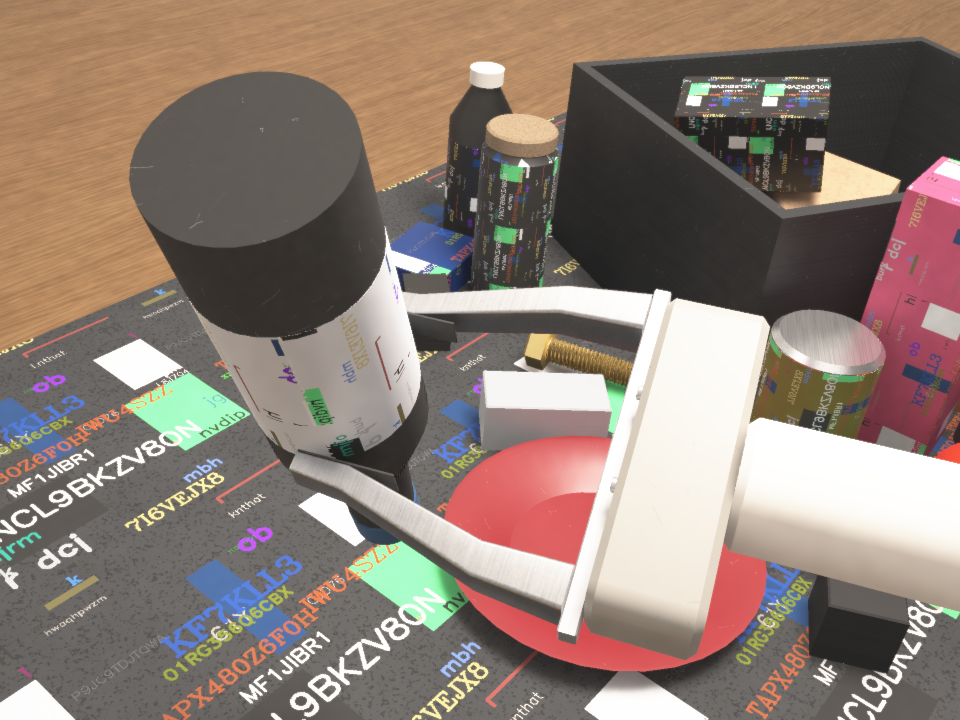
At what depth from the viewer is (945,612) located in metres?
0.638

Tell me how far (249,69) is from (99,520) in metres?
2.784

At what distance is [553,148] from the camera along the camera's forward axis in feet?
2.679

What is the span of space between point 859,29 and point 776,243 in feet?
12.466

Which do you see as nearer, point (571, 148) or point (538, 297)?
point (538, 297)

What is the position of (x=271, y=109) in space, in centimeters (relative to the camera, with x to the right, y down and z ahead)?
(-5.5, -6.6, 27.2)

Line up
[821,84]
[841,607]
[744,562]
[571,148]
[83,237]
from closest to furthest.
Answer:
[841,607]
[744,562]
[821,84]
[571,148]
[83,237]

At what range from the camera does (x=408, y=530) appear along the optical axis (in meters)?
0.323

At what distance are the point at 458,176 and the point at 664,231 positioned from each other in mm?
219

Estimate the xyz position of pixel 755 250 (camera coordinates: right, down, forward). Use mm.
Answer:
(190, -76, 716)

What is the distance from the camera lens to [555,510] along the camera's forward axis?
0.680 m

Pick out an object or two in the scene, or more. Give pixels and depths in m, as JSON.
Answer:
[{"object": "bolt", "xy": [574, 358], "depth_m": 0.799}]

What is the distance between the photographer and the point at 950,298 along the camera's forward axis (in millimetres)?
671

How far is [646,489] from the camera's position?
1.031 ft

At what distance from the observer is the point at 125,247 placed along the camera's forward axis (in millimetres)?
2270

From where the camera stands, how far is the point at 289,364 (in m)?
0.295

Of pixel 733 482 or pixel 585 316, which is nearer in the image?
pixel 733 482

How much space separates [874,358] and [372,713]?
0.381 metres
